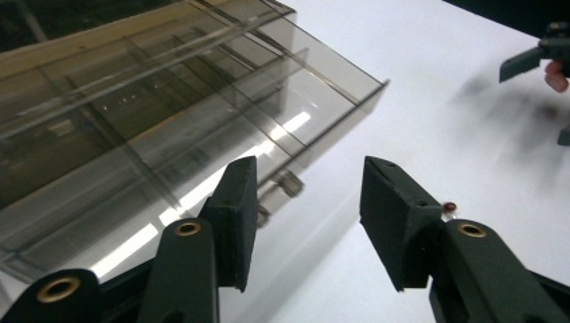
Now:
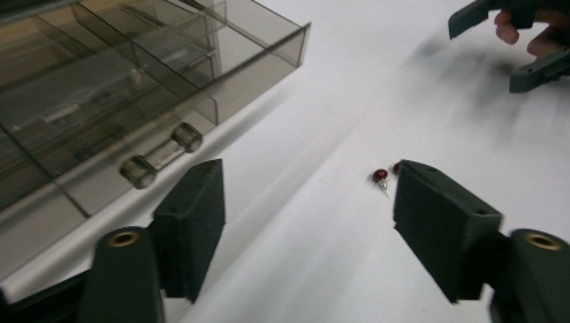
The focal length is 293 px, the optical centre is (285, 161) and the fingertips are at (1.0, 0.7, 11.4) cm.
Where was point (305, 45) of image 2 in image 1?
[379, 97]
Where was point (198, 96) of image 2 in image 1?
[304, 152]
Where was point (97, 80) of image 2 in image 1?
[196, 115]
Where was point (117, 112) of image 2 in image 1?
[201, 139]
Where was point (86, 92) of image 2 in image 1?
[188, 128]
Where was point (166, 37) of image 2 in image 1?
[259, 80]
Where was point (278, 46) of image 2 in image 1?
[365, 102]
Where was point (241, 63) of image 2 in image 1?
[337, 120]
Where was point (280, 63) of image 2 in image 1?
[360, 114]
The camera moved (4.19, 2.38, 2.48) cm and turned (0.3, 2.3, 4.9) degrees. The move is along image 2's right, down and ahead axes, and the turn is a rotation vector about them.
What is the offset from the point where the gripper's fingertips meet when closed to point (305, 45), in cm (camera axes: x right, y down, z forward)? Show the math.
In image 1: (379, 97)
Lens distortion: small
With the camera's turn undone = (379, 97) rotated by (-0.3, -2.3, -4.9) degrees = (360, 92)
Parallax in x = 360 - 305 = 55 px
Pixels from centre = 360 - 285 = 75 px
Depth = (focal length * move right - pixels from centre * move ahead) / parallax = (293 * 4.19 - 75 * 2.48) / 55 = (1227.67 - 186) / 55 = 1041.67 / 55 = 18.9 cm
Right of the camera: about 1.4 cm
Down from the camera: about -7.6 cm
From the fingertips = (right, down, depth) - fingertips = (1.4, -7.6, 18.9) - (1.0, 0.7, 11.4) = (0.4, -8.3, 7.5) cm
Between the fingers? no
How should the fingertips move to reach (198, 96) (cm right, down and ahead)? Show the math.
In image 1: (304, 152)
Lens distortion: small
With the camera's turn undone = (304, 152) rotated by (-0.3, -2.3, -4.9) degrees = (291, 152)
Parallax in x = 291 - 198 = 93 px
Pixels from centre = 291 - 285 = 6 px
Depth = (focal length * move right - pixels from centre * move ahead) / parallax = (293 * 4.19 - 6 * 2.48) / 93 = (1227.67 - 14.88) / 93 = 1212.79 / 93 = 13.0 cm
Right of the camera = (x - centre x) * depth / focal length = (198 - 285) * 13.0 / 293 = -3.9 cm
Down from the camera = (y - centre y) * depth / focal length = (96 - 161) * 13.0 / 293 = -2.9 cm
From the fingertips = (right, down, depth) - fingertips = (-3.9, -2.9, 13.0) - (1.0, 0.7, 11.4) = (-4.9, -3.6, 1.6) cm
Between the fingers? no
